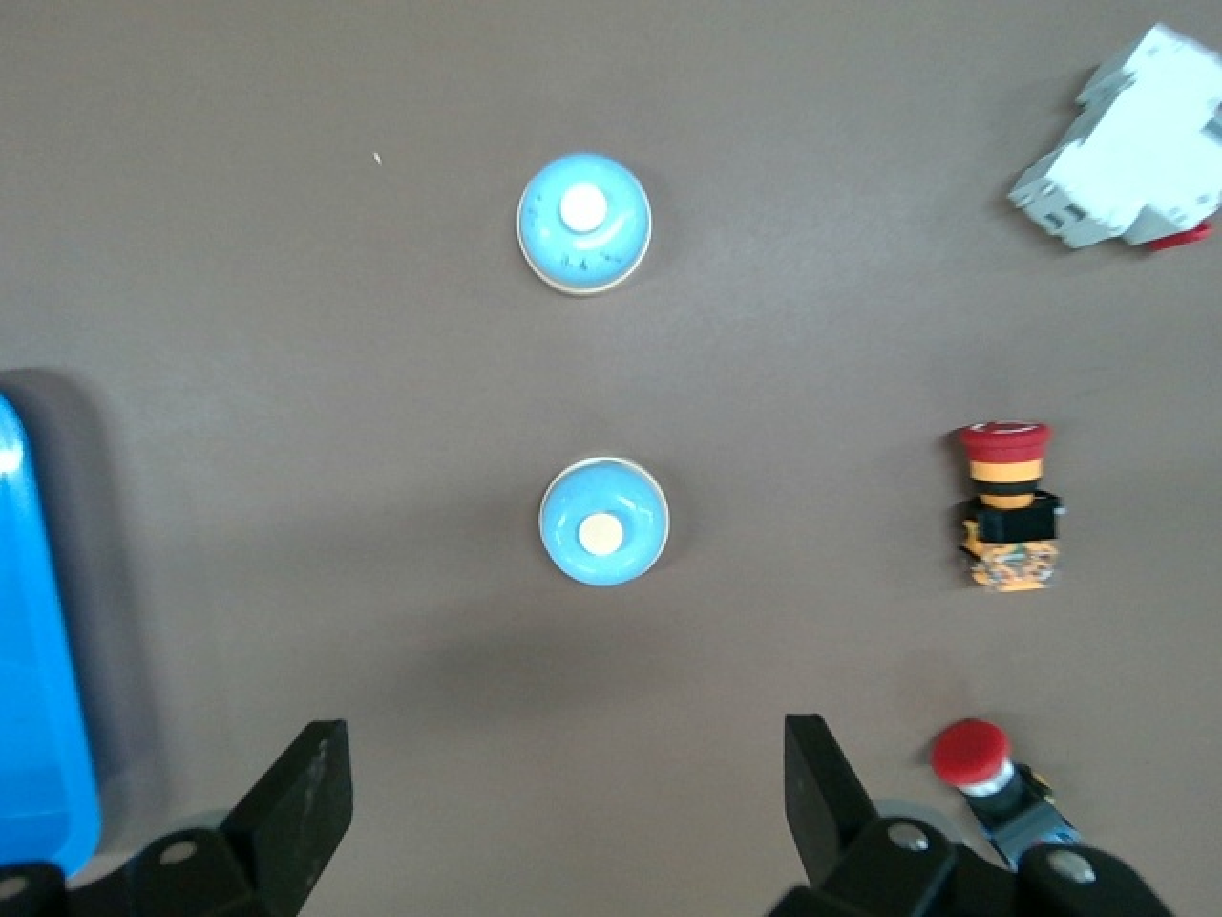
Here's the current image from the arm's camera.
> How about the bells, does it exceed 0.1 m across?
nope
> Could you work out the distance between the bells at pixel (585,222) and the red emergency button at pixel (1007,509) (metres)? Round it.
~0.23 m
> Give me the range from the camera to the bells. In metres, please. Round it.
~0.32 m
